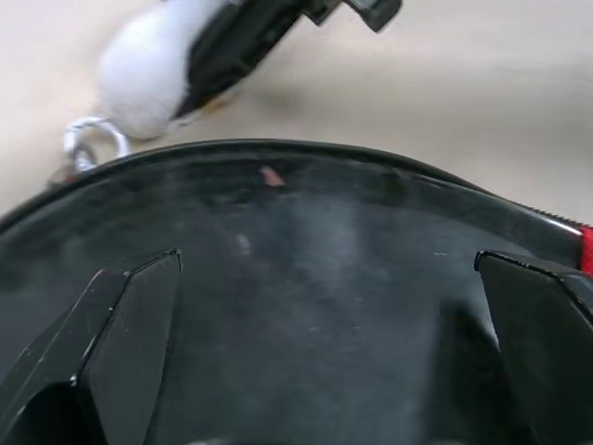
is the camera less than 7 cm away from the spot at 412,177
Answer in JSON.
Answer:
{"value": false}
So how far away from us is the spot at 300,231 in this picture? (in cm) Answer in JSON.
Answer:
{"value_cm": 12.9}
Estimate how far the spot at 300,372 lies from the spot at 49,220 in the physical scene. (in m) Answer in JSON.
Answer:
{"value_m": 0.085}
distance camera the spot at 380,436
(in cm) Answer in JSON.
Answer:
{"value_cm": 9.3}
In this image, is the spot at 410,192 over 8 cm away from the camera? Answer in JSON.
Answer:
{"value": true}
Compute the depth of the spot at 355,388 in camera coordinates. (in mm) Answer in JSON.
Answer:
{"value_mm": 100}
